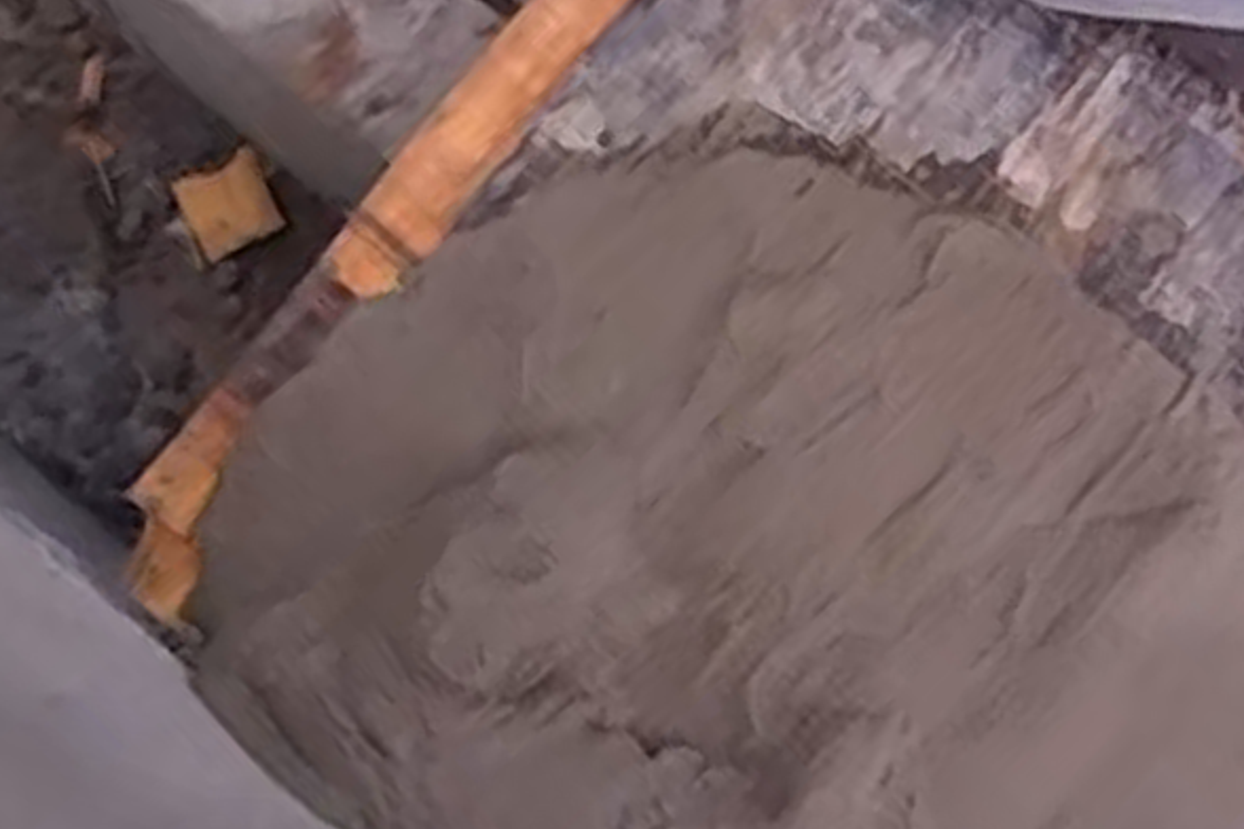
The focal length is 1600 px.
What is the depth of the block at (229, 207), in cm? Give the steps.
Opposite edges: (180, 231), (271, 186)
Physical size ≈ 6.5 cm
Size in the image = √((271 - 180)² + (231 - 186)²) = 102 px
Depth = focal length × physical size / size in the image = 1600 × 6.5 / 102 = 102.0 cm
